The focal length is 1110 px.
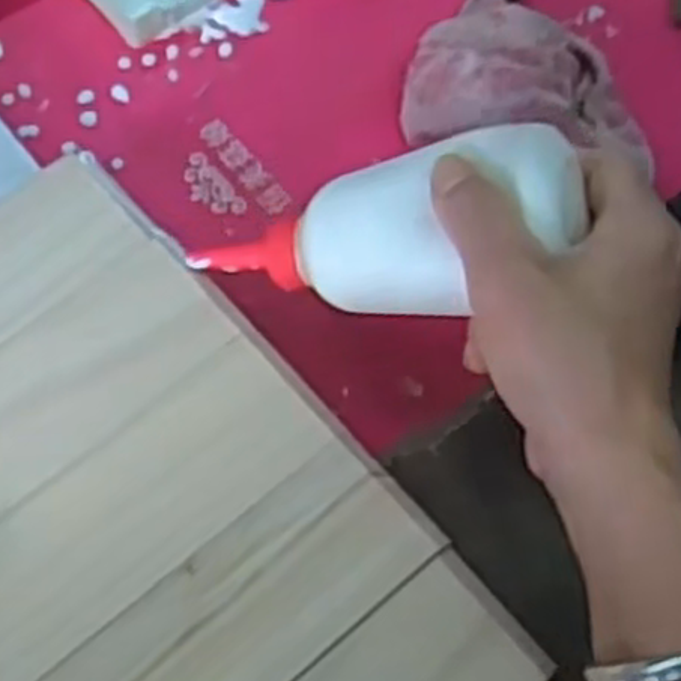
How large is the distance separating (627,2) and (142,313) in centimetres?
28.8

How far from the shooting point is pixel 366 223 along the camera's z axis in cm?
41.1

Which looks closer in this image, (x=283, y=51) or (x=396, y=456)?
(x=396, y=456)

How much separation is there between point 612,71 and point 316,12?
0.479 ft

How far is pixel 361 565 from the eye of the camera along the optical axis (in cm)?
40.5

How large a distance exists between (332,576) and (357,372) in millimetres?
98

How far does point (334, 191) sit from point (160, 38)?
16.9 centimetres

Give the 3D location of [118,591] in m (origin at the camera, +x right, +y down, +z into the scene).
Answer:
(-0.080, 0.090, 0.397)

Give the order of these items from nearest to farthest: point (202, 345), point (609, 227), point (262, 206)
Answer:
point (609, 227)
point (202, 345)
point (262, 206)

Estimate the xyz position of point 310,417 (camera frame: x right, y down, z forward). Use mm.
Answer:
(-12, 30, 430)

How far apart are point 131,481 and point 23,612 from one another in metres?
0.061

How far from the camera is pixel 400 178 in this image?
40.8 centimetres

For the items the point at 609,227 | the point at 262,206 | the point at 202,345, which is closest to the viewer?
the point at 609,227

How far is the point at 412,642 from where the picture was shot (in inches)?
15.66

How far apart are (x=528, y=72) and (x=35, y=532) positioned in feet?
0.948

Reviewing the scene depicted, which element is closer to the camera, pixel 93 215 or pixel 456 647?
pixel 456 647

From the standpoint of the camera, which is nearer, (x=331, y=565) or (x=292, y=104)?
(x=331, y=565)

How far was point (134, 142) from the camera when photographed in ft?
1.678

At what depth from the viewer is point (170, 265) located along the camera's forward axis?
0.453 m

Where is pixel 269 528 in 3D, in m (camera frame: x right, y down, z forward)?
(-0.026, 0.069, 0.410)

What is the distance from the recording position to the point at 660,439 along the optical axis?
35.4 cm

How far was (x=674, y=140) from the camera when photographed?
1.662 ft

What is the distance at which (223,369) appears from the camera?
437mm
